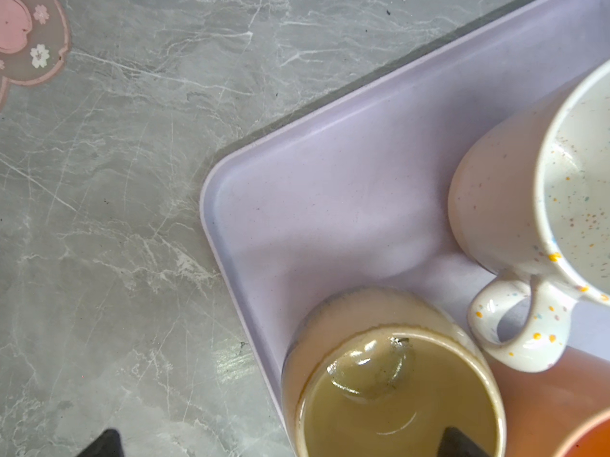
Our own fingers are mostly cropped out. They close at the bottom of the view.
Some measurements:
What's the straight-line gap from fingertip to the tray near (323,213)?
A: 131.0 centimetres
B: 15.0 centimetres
C: 30.8 centimetres
D: 63.5 centimetres
-> B
What's the straight-line gap from fingertip to the white cup near (602,193)?
A: 11.0 centimetres
B: 15.5 centimetres
C: 7.8 centimetres
D: 22.0 centimetres
-> D
What's the straight-line gap from fingertip to the beige cup near (387,375)?
A: 9.5 centimetres
B: 21.5 centimetres
C: 14.3 centimetres
D: 32.2 centimetres
-> C
